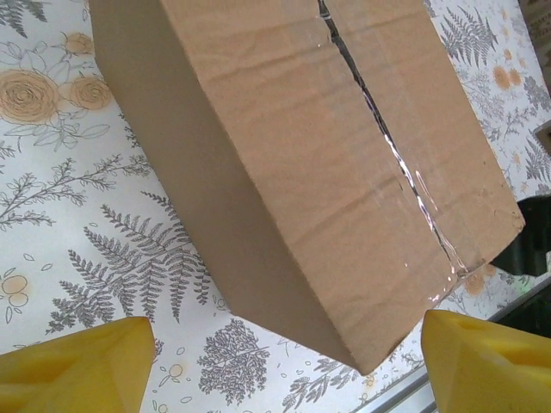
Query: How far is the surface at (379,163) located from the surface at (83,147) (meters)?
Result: 0.213
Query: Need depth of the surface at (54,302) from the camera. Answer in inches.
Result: 8.7
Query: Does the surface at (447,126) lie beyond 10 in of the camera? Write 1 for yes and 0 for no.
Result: 0
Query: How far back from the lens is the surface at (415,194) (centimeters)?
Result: 15.1
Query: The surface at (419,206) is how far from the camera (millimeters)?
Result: 151
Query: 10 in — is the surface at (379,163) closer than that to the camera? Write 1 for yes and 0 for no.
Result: 1
